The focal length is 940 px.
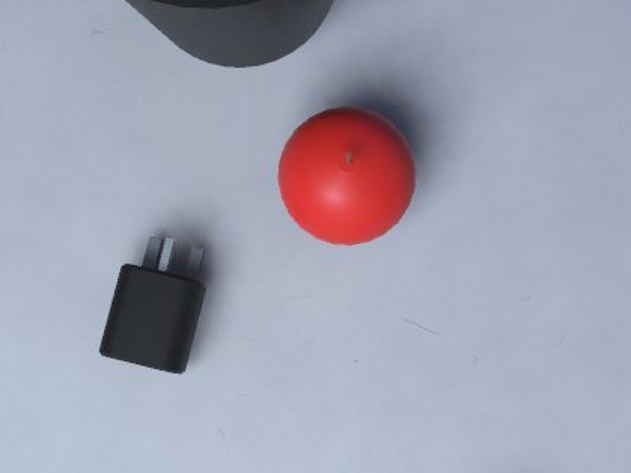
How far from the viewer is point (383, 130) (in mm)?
434

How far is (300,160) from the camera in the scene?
43.1 centimetres

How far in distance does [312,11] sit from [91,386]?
0.214 metres

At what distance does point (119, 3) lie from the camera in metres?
0.501

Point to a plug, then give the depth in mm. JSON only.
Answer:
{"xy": [155, 311], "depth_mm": 444}

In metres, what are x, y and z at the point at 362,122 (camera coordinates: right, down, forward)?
(0.021, -0.052, 0.433)

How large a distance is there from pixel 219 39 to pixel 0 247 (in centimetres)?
16.3

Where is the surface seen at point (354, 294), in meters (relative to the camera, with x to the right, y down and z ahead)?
(0.020, 0.030, 0.477)

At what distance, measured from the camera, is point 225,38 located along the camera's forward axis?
1.373 feet

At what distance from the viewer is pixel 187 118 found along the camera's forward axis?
1.613ft

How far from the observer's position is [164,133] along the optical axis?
1.609 ft

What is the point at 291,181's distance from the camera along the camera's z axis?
43.5cm

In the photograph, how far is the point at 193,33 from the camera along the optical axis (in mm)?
415
